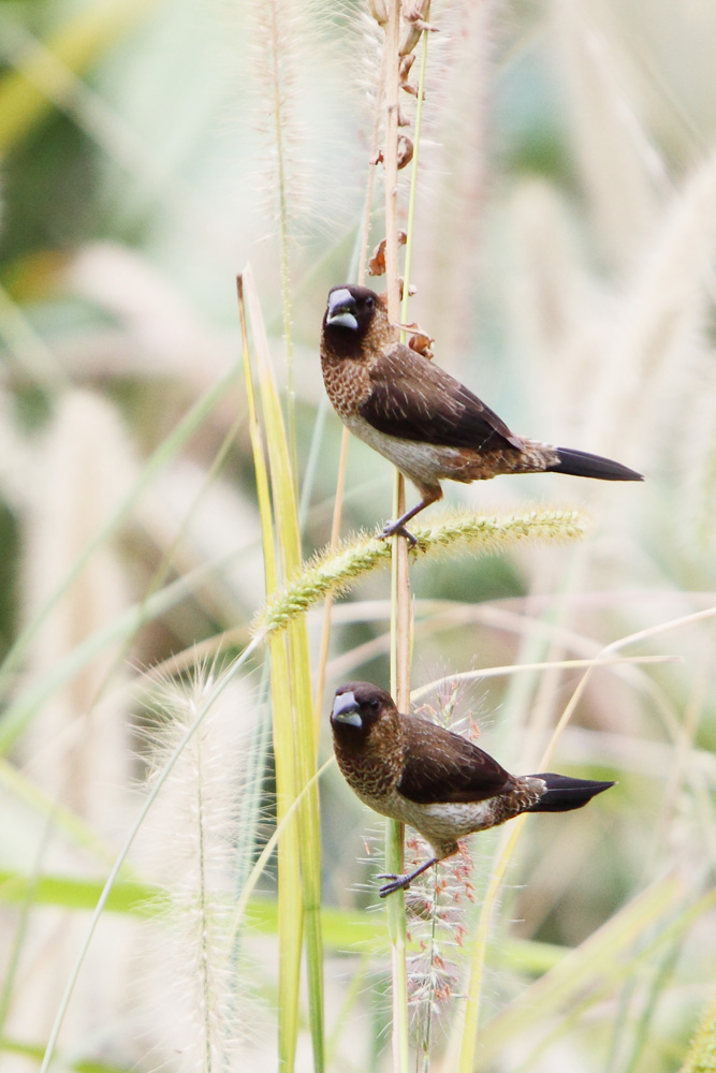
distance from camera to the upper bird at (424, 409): 45cm.
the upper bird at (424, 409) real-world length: 10cm.
